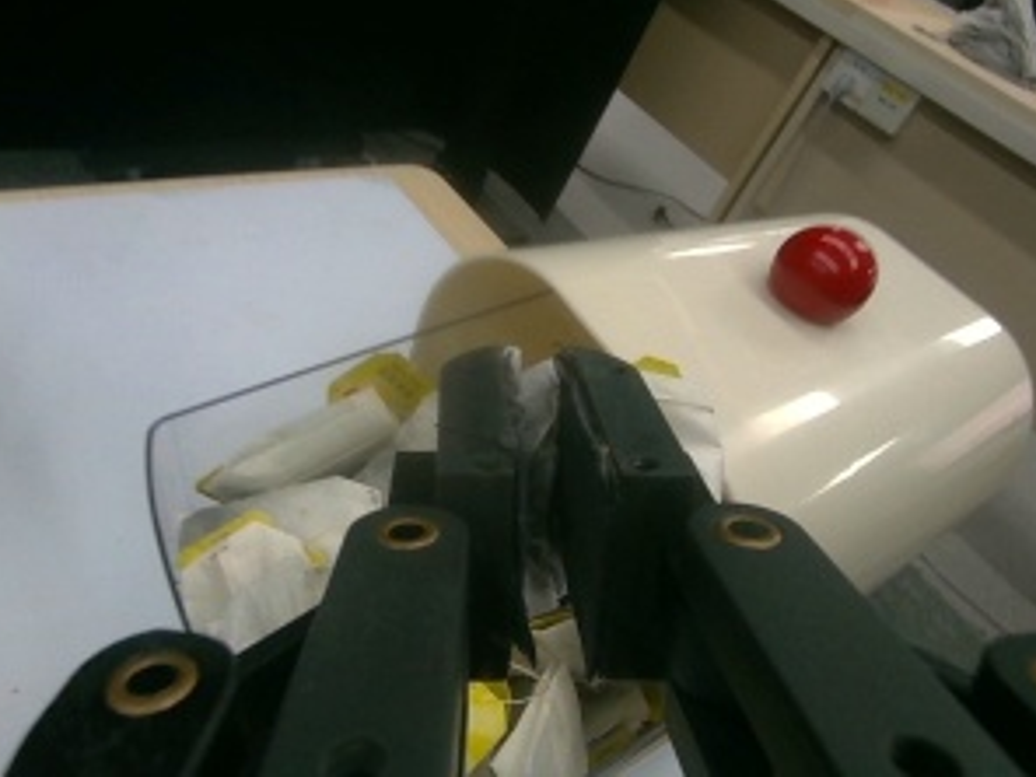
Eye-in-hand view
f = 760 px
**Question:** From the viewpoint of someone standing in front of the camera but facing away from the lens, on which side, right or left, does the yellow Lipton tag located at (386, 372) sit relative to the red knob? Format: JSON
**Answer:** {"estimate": "left"}

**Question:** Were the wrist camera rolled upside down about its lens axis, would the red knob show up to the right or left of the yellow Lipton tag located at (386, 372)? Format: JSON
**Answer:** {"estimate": "left"}

